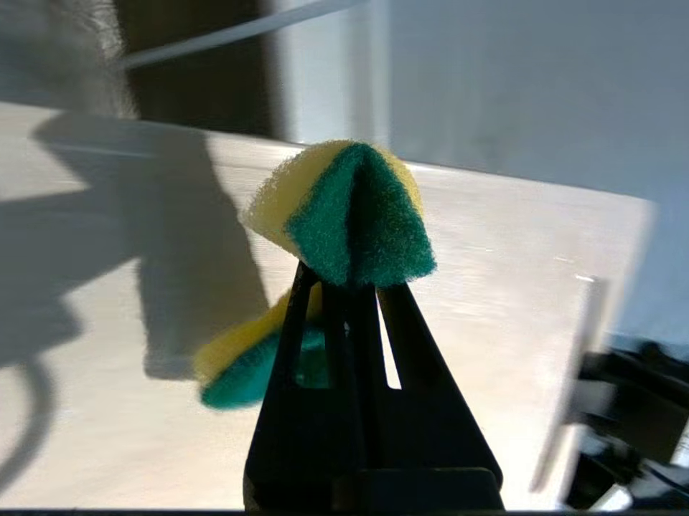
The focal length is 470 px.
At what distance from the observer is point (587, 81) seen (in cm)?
53.7

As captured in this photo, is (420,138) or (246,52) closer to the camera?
(246,52)

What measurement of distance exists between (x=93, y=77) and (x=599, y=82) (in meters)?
0.55

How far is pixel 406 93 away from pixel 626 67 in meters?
0.23

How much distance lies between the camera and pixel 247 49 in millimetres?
464

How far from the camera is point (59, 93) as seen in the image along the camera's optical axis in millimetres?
459

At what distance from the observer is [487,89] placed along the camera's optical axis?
1.869 feet

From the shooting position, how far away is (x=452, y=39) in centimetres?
56.2

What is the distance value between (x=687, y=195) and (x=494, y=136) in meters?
0.21

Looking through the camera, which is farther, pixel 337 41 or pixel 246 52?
pixel 337 41

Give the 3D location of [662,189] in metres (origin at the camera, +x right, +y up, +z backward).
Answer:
(0.352, 0.076, -0.552)

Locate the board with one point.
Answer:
(58, 323)

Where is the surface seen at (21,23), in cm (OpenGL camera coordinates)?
(-30.6, 22.4, -41.9)

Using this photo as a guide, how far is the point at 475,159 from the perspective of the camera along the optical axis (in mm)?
603

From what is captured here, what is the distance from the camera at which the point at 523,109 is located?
0.56 meters

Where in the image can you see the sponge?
[352,215]

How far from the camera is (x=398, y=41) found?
0.58 m

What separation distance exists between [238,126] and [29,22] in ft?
0.72
